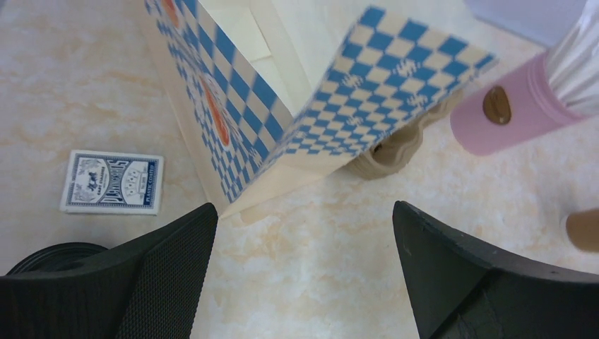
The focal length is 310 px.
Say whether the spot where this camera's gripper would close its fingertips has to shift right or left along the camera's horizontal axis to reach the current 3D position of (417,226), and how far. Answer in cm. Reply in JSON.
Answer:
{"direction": "right", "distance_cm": 4.4}

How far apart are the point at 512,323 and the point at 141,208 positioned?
336mm

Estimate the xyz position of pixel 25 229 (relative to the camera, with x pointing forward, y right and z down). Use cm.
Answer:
(30.2, -27.9, 6.0)

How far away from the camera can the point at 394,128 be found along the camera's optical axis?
24.5 cm

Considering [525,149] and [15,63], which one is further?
[525,149]

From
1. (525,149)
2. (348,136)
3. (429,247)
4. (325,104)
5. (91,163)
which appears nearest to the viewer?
(429,247)

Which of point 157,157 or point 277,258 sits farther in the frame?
point 277,258

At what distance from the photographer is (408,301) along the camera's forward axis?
0.404 m

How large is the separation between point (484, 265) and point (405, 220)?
5.7 centimetres

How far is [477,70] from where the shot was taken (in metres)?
0.168

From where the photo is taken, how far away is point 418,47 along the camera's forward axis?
0.161 metres

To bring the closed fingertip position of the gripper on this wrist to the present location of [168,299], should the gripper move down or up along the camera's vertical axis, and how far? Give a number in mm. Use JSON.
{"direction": "down", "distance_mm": 22}

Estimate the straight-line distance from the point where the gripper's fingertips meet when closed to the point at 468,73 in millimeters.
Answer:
121

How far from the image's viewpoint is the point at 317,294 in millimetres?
371

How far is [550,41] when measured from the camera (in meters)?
0.665

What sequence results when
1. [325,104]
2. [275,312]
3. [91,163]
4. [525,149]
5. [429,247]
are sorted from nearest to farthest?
1. [429,247]
2. [325,104]
3. [91,163]
4. [275,312]
5. [525,149]

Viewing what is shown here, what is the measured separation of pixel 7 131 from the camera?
31.9cm

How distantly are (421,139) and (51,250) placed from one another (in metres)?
0.396

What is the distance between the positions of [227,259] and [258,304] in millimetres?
62

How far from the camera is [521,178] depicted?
0.526 metres

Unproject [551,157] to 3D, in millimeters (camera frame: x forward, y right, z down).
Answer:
(564, 462, -23)

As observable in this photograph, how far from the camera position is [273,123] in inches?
4.95

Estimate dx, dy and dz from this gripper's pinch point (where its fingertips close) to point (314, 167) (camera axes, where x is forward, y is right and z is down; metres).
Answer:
(0.199, 0.012, -0.021)

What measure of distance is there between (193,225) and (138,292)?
0.129 feet

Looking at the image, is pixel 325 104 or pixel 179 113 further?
pixel 179 113

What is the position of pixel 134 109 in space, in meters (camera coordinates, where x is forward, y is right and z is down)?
(0.363, -0.203, -0.071)

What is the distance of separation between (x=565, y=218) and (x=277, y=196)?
20.15 inches
